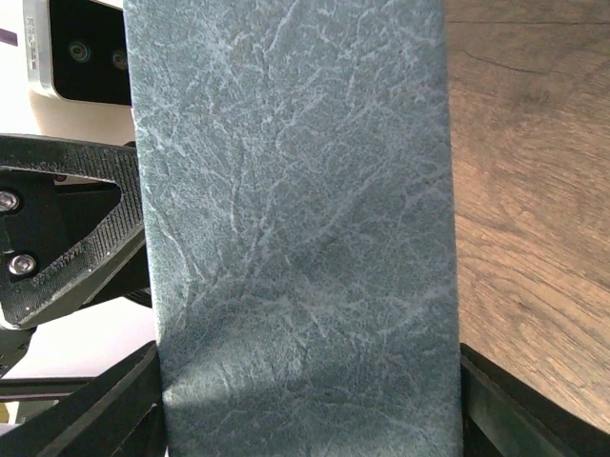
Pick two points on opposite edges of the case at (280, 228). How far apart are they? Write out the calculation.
True size: about 6.3 cm
Edges: (147, 234), (453, 221)
Apparent size = sqrt((453 - 147)^2 + (234 - 221)^2) = 306 px
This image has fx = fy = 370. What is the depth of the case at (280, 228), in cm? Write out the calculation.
Depth = focal length * true size / apparent size = 370 * 6.3 / 306 = 7.6 cm
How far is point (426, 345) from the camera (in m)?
0.076
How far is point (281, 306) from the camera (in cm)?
7.7
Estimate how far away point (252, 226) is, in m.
0.076
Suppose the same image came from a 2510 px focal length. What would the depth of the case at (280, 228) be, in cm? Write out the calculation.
Depth = focal length * true size / apparent size = 2510 * 6.3 / 306 = 51.7 cm
